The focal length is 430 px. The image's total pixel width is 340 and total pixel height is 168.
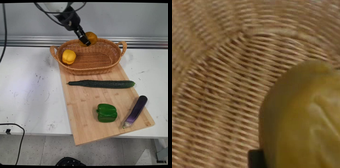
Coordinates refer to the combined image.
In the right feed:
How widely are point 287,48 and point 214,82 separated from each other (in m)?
0.076

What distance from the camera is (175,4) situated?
374 mm

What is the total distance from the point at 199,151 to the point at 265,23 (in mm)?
134

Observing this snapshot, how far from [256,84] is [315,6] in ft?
0.291

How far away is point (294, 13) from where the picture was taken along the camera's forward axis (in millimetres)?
402

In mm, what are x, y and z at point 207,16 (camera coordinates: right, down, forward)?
(-45, -62, 394)

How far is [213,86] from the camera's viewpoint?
397mm

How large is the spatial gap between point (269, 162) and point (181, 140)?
24.4 centimetres

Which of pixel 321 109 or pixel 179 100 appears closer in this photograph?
pixel 321 109

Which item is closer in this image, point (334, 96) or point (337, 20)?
point (334, 96)

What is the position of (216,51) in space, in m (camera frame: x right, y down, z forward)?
(-0.037, -0.031, 0.404)

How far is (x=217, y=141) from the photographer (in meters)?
0.384

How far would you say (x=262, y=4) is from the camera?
0.402 metres

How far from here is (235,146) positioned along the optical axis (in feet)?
1.255

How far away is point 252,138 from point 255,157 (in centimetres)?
22.5

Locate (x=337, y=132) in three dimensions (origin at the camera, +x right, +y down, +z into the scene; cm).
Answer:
(2.7, 1.6, 14.3)

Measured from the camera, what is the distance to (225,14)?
39.9 centimetres

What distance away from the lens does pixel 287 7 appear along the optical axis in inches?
15.81

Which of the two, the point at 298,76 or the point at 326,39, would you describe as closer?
the point at 298,76

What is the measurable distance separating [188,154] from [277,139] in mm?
245

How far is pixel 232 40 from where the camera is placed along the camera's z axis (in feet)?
1.332
